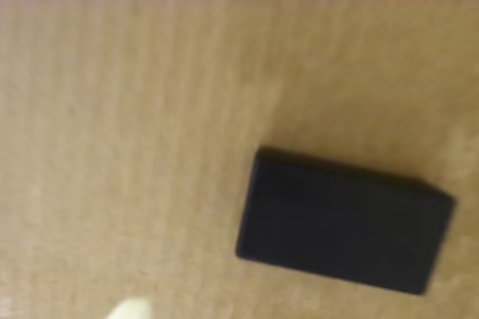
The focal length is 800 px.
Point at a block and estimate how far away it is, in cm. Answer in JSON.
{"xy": [343, 222], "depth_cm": 14.4}
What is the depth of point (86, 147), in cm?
15.4
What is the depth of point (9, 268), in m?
0.16
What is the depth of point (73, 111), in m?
0.15
